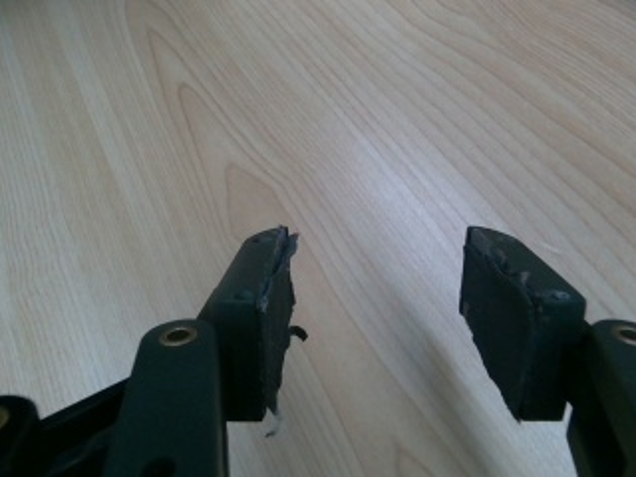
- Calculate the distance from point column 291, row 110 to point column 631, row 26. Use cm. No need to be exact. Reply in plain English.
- Between point column 291, row 110 and point column 631, row 26, the distance is 15 centimeters.
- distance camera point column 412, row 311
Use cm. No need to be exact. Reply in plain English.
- The estimated depth of point column 412, row 311 from the camera is 15 centimeters.
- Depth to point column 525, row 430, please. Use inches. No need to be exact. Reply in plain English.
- Looking through the camera, point column 525, row 430 is about 5 inches away.
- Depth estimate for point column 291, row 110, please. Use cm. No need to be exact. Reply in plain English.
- The range from the camera to point column 291, row 110 is 19 centimeters.
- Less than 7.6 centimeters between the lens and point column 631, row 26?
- No
